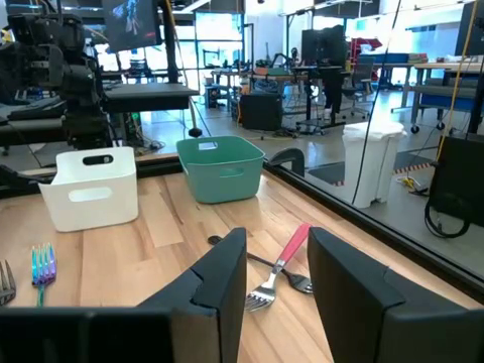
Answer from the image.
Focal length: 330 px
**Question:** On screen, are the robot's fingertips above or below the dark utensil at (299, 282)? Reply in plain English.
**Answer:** In the photo, the robot's fingertips are above the dark utensil at (299, 282).

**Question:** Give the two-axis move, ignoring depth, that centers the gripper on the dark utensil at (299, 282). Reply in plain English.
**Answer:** Needs 47 millimeters to the right and 182 millimeters down to point at the dark utensil at (299, 282).

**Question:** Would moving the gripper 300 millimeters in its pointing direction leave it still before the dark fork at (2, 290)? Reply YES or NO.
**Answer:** NO

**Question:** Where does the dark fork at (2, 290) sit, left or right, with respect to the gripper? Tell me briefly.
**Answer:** Left, no doubt.

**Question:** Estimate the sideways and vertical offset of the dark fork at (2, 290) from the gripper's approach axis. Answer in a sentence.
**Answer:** Aligning the claw with the dark fork at (2, 290) in gripper coordinates takes 292 millimeters to the left and 187 millimeters down.

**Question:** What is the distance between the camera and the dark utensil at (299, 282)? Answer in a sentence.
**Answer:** It's about 373 millimeters away.

